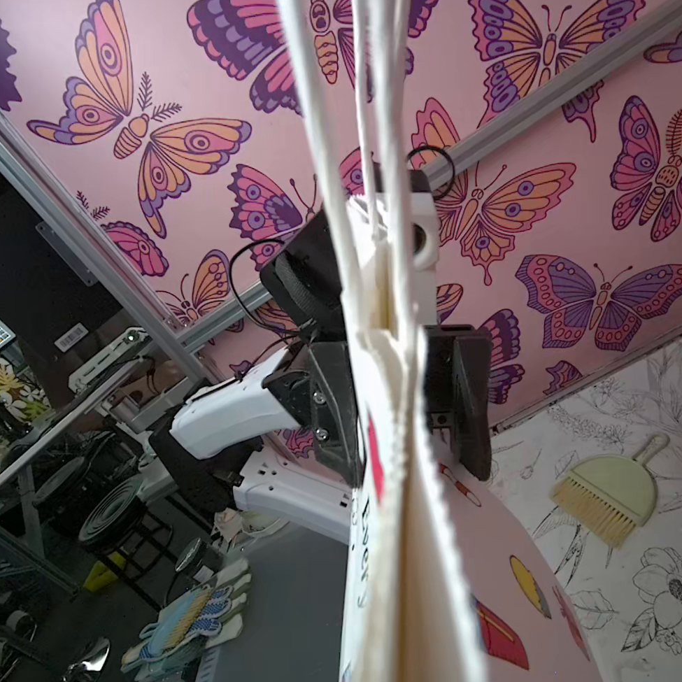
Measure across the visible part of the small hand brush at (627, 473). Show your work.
Actual span ≈ 15.8 cm
Edge pixels: (582, 524), (663, 434)
Span in the image = √((663 - 582)² + (524 - 434)²) = 121 px
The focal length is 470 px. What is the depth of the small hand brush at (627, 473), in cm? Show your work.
Distance from the camera = focal length · actual span / span in the image = 470 · 15.8 / 121 = 61.4 cm
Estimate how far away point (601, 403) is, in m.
0.718
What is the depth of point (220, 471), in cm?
52.5
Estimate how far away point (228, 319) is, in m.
0.735
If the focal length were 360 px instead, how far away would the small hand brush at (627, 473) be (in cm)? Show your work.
Distance from the camera = focal length · actual span / span in the image = 360 · 15.8 / 121 = 47.0 cm
